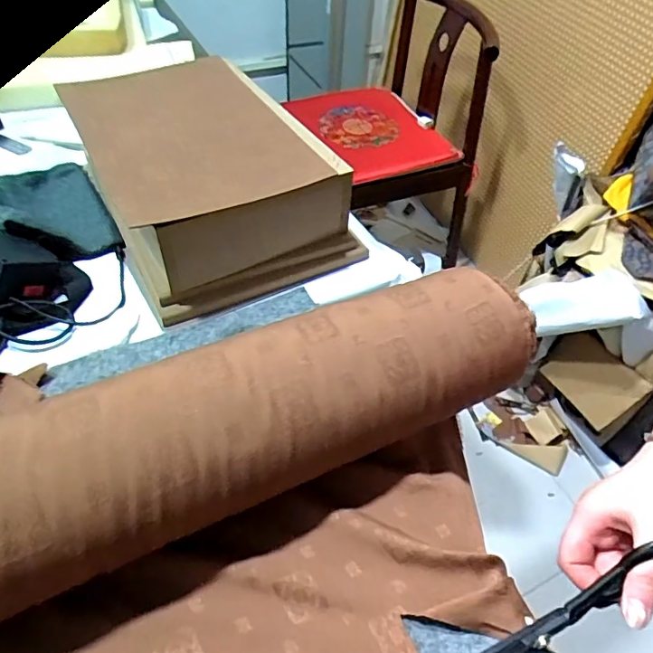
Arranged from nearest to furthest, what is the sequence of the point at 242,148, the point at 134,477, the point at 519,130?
the point at 134,477
the point at 242,148
the point at 519,130

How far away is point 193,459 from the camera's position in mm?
332

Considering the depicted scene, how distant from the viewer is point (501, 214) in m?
1.763

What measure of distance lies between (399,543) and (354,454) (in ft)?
0.255

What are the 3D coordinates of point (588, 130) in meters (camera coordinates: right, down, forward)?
(0.753, -0.563, 1.459)

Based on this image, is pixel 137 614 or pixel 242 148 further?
pixel 242 148

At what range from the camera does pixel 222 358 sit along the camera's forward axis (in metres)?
0.370

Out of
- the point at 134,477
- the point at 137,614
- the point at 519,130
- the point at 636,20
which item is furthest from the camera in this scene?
the point at 519,130

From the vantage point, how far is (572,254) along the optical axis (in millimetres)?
1145

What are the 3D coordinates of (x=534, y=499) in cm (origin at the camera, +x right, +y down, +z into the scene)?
(50.6, 42.2, 123.7)

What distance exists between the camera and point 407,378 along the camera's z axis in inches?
15.43

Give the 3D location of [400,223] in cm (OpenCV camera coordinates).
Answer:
(27.2, -37.9, 187.4)

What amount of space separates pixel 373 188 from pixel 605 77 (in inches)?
26.08

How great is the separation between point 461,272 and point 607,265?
0.767m

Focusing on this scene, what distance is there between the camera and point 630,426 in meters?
1.310

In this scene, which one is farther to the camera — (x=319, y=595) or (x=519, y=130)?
(x=519, y=130)

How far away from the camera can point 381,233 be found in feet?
6.065

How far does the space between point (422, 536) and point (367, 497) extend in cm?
5.5

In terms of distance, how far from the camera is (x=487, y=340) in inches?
16.62

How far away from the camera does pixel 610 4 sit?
1078 mm

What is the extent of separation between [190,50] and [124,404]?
28.31 inches

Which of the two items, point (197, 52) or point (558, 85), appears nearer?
point (197, 52)

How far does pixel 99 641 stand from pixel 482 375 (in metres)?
0.347
